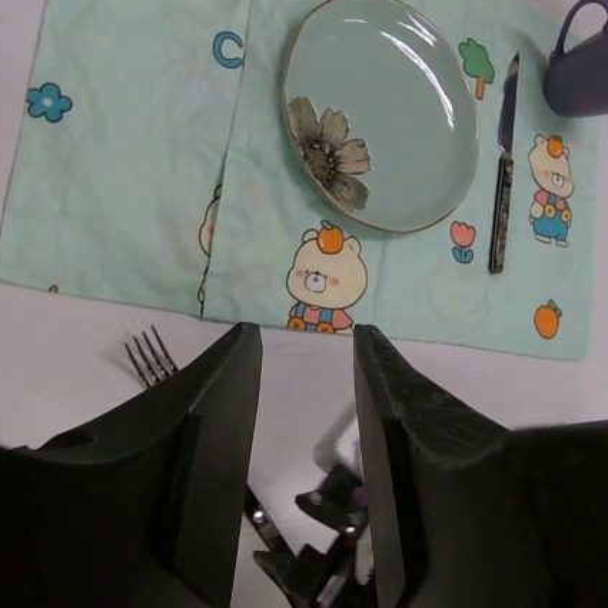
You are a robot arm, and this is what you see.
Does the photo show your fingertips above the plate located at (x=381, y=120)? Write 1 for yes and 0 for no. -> 0.
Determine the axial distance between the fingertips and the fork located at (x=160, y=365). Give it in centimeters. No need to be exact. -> 10 centimeters.
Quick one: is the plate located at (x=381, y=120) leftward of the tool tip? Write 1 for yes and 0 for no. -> 0
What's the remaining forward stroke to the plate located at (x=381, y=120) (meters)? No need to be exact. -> 0.32 meters.
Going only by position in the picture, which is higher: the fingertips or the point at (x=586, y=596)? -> The fingertips.
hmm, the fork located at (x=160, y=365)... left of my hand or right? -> Left.
